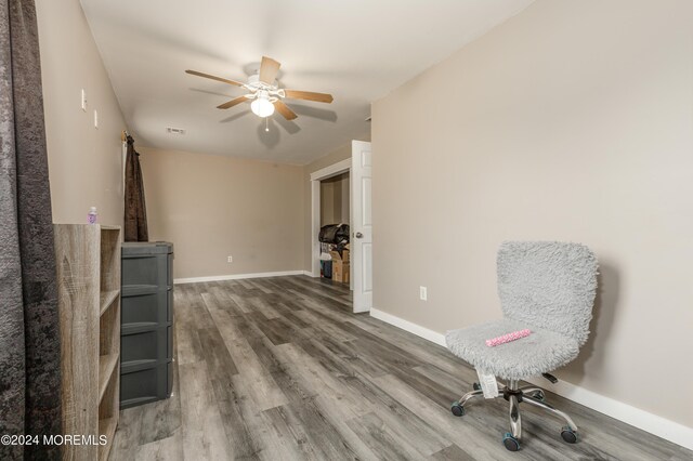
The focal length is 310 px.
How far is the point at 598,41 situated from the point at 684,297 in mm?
1330

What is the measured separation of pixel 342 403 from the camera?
175 centimetres

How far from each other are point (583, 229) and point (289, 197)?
540 cm

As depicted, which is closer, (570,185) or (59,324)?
(59,324)

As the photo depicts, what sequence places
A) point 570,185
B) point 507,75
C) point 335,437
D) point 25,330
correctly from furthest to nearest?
point 507,75 > point 570,185 > point 335,437 > point 25,330

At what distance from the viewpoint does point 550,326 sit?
60.8 inches

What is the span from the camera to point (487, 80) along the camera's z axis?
7.26 feet

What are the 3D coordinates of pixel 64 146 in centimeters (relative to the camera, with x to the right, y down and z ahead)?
(-147, -44, 162)

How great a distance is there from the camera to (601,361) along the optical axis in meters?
1.64

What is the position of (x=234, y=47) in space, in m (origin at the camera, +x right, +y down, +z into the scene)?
(-0.85, -1.39, 2.35)

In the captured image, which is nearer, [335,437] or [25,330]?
[25,330]

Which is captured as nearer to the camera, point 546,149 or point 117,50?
point 546,149

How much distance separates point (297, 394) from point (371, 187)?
89.1 inches

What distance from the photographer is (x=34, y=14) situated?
3.19 ft

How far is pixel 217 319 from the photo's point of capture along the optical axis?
3.34 m

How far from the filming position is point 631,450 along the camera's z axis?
1.36m

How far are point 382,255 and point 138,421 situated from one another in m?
2.36

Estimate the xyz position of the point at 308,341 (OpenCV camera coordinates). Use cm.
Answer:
(-33, 97, 270)

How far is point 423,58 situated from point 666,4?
1.45 metres

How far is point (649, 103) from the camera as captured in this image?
58.0 inches

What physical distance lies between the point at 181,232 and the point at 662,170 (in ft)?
19.5

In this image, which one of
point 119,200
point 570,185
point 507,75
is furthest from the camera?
point 119,200

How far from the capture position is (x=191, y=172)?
5.54m
